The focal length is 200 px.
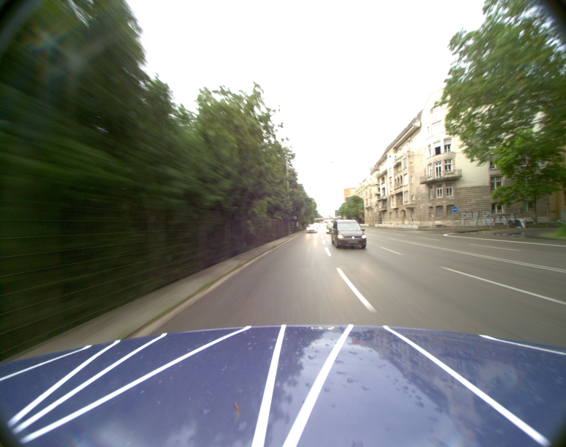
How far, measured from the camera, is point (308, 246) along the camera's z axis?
1432 centimetres

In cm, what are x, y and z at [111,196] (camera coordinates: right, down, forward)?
(-260, -43, 299)

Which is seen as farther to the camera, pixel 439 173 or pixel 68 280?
pixel 439 173

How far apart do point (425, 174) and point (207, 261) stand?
39.5 metres

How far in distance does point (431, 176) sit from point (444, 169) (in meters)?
2.05

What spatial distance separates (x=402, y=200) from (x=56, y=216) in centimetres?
5129

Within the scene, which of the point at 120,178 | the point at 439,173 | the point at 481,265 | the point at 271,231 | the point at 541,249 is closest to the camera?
the point at 120,178

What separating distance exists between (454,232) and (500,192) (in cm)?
916

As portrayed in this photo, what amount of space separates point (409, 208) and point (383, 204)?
609 inches

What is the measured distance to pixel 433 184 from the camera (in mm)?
32364

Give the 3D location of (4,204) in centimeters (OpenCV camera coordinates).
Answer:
(-292, -23, 208)

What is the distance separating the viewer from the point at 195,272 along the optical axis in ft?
23.6

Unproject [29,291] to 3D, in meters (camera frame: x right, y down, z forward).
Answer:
(-3.48, 0.90, 2.72)

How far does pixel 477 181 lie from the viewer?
29.5 meters

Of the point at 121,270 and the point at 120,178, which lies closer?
the point at 120,178

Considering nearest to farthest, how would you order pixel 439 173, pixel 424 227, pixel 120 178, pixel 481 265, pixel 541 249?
pixel 120 178, pixel 481 265, pixel 541 249, pixel 439 173, pixel 424 227

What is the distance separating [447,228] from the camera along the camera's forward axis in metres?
30.2

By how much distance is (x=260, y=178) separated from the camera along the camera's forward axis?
9339mm

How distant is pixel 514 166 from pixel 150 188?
3790 cm

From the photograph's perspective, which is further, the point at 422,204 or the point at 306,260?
the point at 422,204

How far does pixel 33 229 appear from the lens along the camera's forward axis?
2502 mm

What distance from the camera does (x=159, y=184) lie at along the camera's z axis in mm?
3777

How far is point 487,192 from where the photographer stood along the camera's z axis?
1152 inches
